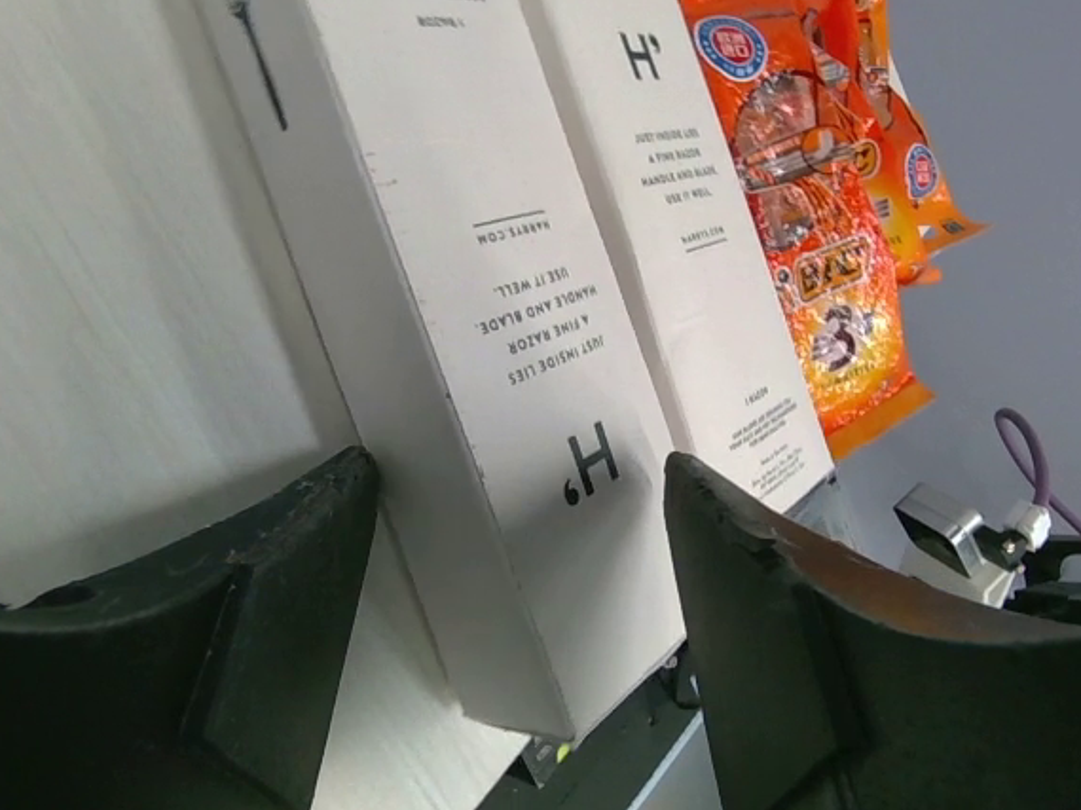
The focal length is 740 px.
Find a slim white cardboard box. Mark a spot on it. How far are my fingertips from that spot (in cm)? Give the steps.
Where the fingertips would meet: pixel (515, 463), depth ≈ 14.9 cm
Slim white cardboard box: pixel (366, 27), depth ≈ 12.8 cm
Forward = object depth − fingertip depth = 12.8 − 14.9 = -2.1 cm
Right of the fingertips ≈ -2.5 cm
Down from the fingertips ≈ -7.8 cm
Total distance = √(forward² + right² + down²) = √((-2.1)² + (-2.5)² + (-7.8)²) = 8.5 cm
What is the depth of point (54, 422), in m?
0.118
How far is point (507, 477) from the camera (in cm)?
13.1
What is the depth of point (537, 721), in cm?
13.8
